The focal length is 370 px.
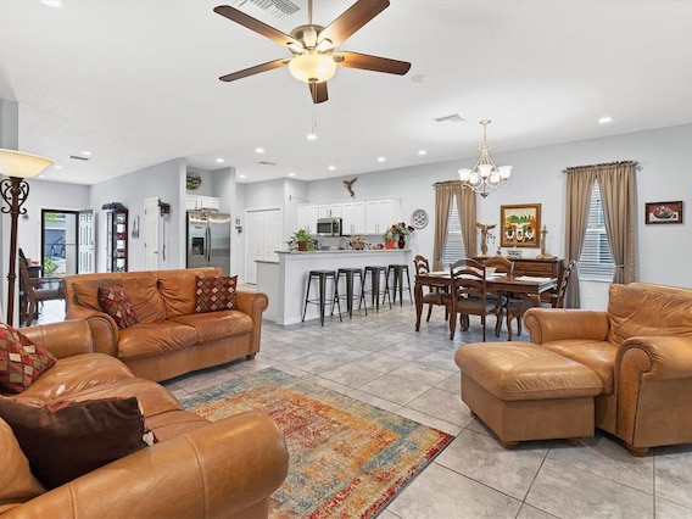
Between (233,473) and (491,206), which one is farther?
(491,206)

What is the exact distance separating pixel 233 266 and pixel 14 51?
19.6 feet

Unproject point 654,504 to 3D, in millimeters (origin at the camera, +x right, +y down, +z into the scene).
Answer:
(1428, 1136, 1691)

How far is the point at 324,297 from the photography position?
5.57 meters

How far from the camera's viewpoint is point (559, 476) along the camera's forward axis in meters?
1.91

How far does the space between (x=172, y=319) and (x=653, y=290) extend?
390 centimetres

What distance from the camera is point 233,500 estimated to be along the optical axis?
1.05 meters

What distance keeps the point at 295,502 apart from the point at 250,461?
84 centimetres

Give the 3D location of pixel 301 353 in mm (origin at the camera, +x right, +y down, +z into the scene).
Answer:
(-479, 1019, 3995)

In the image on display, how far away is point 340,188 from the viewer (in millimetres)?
9237

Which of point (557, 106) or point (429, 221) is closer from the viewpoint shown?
point (557, 106)

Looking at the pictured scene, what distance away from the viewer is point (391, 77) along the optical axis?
3631 mm

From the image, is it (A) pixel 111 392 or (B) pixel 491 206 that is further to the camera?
(B) pixel 491 206

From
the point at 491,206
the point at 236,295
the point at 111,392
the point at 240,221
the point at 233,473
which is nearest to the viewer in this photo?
the point at 233,473

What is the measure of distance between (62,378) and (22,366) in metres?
0.19

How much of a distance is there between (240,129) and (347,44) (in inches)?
112

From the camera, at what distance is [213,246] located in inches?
323

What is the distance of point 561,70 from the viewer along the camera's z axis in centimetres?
345

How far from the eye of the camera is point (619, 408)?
6.94 ft

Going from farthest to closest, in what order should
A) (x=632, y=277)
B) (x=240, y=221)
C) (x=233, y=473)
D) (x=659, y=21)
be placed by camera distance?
(x=240, y=221) → (x=632, y=277) → (x=659, y=21) → (x=233, y=473)

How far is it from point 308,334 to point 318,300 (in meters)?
1.12

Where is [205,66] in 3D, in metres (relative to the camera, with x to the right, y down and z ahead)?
(-1.32, -1.82, 3.50)

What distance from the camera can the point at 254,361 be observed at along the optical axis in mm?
3749
